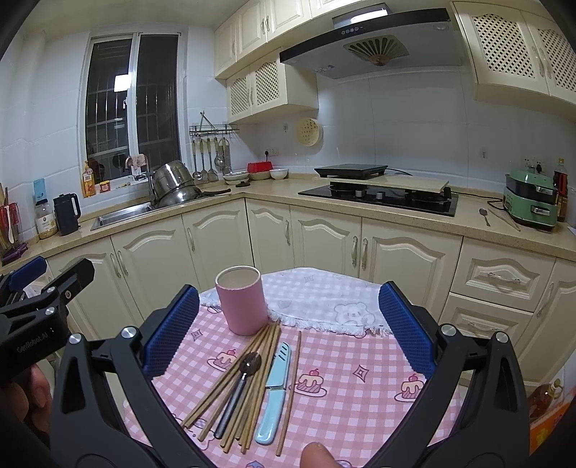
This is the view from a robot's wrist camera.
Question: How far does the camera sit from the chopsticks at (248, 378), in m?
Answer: About 0.272 metres.

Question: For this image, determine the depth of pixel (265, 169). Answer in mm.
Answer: About 1884 millimetres.

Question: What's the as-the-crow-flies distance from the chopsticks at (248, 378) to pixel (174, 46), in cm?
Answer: roughly 226.1 centimetres

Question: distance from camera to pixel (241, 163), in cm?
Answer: Pixel (241, 163) sits about 198.1 centimetres away.

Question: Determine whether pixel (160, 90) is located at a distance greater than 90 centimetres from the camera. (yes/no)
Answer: Yes

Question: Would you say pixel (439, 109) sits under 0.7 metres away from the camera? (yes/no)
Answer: No

